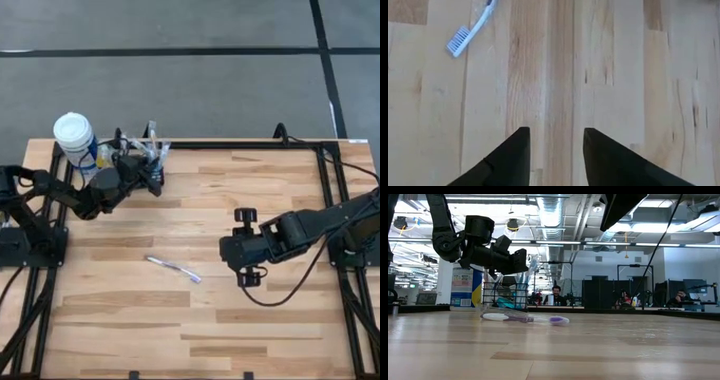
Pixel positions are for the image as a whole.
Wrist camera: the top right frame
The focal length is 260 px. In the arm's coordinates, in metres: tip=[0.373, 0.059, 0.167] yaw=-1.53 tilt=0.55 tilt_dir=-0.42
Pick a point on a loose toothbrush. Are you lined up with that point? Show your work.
Loose toothbrush: at (485, 13)
Going straight down, the gripper lands at: (498, 130)
Error right in the image ≈ -0.017 m
Error up in the image ≈ 0.127 m
Image right, in the arm's axes = (cos(yaw), sin(yaw)) = (cos(-1.53), sin(-1.53)) = (0.041, -0.999)
Image up, in the arm's axes = (-sin(yaw), cos(yaw)) = (0.999, 0.041)
Move = error right · image right + error up · image up = -0.017 · (0.041, -0.999) + 0.127 · (0.999, 0.041) = (0.126, 0.022) m
New position = tip + move = (0.373, 0.059) + (0.126, 0.022) = (0.499, 0.081) m
Length of the move = √(0.126² + 0.022²) = 0.128 m
Lined up (within 0.02 m)? 0.128 ≥ 0.02, so no
